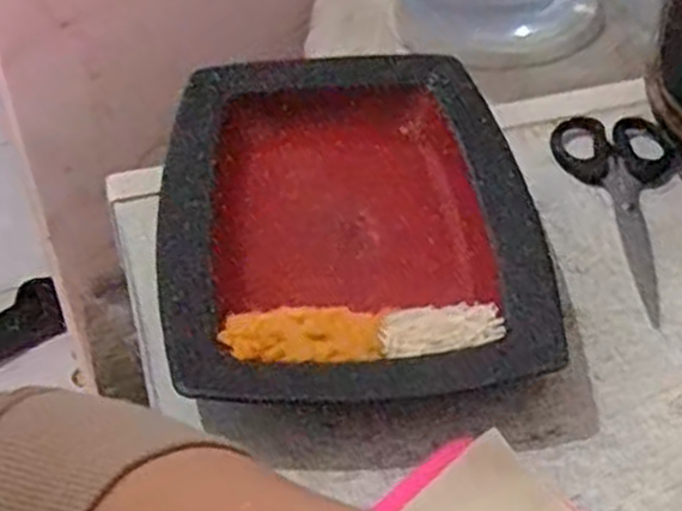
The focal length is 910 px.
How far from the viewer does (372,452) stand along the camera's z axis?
354mm

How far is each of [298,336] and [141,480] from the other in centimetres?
11.4

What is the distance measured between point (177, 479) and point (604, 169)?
308mm

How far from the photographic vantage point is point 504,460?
333mm

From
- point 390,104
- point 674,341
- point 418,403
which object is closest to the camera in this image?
point 418,403

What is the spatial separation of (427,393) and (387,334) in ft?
0.102

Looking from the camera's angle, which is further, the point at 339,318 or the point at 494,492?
the point at 339,318

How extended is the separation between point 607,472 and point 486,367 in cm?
6.0

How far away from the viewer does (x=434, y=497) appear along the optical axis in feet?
1.071

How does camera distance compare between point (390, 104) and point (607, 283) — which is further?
point (390, 104)

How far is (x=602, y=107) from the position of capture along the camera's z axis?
1.784 feet

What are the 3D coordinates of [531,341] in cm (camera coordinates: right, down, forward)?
(7.7, 3.5, 37.3)

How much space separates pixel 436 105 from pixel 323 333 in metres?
0.181

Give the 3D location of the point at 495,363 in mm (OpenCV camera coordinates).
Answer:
(62, 43, 367)

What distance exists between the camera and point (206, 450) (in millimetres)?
287

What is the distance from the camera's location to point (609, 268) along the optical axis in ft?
1.420

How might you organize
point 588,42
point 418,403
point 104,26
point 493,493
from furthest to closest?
1. point 104,26
2. point 588,42
3. point 418,403
4. point 493,493

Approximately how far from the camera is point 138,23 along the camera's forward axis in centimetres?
88.9

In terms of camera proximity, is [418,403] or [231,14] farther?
[231,14]

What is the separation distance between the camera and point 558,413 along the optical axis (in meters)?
0.368

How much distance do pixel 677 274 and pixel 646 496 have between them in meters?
0.126

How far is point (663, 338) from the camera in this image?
1.325 feet

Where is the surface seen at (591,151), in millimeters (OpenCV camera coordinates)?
(135, -56, 498)
